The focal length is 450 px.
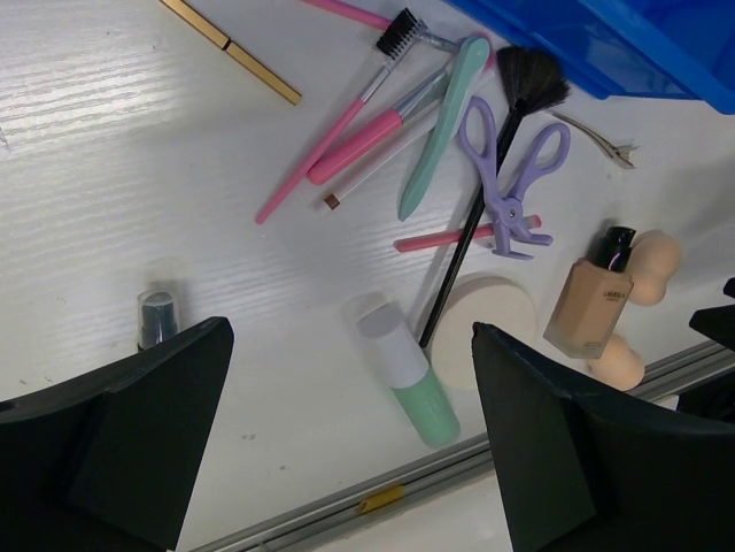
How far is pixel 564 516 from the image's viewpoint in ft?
0.265

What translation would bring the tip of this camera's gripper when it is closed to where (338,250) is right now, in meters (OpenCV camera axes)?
(-0.011, -0.035, 0.119)

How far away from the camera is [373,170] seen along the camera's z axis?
0.253m

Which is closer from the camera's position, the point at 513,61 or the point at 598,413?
the point at 598,413

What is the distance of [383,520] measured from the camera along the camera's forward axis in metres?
0.370

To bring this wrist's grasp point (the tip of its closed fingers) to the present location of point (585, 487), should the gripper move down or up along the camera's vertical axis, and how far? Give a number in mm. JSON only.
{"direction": "down", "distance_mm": 17}

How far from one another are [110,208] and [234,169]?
63mm

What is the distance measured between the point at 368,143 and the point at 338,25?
0.190ft

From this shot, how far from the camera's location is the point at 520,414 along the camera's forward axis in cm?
10.4

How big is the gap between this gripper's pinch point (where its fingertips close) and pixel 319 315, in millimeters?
135

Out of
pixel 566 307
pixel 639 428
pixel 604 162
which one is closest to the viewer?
pixel 639 428

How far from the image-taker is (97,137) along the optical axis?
20.6cm

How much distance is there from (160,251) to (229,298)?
0.045 metres

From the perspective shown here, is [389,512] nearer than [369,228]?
No

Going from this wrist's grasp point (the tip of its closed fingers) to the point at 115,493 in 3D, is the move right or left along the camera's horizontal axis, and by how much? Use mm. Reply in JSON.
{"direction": "left", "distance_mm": 41}

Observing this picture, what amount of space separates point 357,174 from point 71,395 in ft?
0.637

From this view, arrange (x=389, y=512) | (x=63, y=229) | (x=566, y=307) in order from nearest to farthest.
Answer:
(x=63, y=229), (x=566, y=307), (x=389, y=512)

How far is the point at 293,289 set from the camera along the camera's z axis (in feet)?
0.883

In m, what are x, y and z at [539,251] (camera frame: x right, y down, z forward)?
(0.122, -0.021, 0.321)

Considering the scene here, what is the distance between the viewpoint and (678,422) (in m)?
0.068

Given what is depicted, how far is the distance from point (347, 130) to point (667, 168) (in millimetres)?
249

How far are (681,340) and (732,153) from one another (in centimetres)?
17.4

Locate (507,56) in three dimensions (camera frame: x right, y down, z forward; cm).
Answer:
(7.9, -12.6, 25.2)

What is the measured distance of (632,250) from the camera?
0.341m

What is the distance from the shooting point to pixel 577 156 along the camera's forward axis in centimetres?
30.0

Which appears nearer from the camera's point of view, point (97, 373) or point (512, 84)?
point (97, 373)

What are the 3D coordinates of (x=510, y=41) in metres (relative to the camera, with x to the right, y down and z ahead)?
(0.080, -0.133, 0.250)
